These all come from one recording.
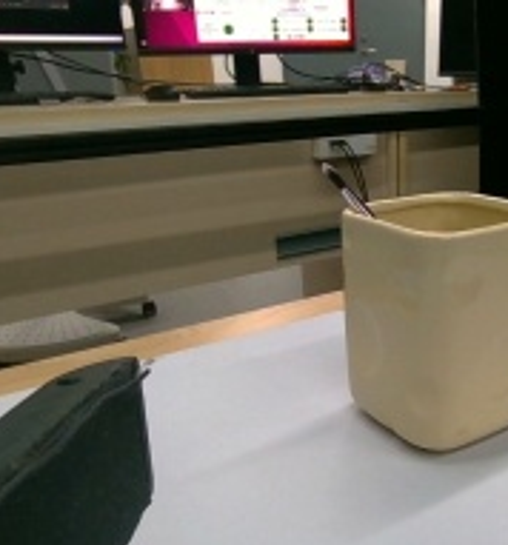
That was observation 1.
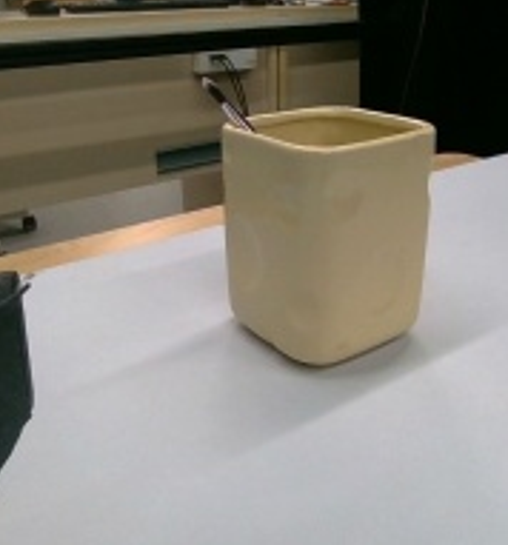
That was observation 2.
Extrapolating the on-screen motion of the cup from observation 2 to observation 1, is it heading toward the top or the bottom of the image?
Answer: the bottom
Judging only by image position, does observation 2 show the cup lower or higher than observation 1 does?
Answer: higher
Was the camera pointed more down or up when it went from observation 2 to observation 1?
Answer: up
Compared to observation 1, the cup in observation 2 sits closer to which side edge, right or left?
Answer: left
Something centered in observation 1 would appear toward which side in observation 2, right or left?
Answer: left
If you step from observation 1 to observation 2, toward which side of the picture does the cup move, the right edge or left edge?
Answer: left edge
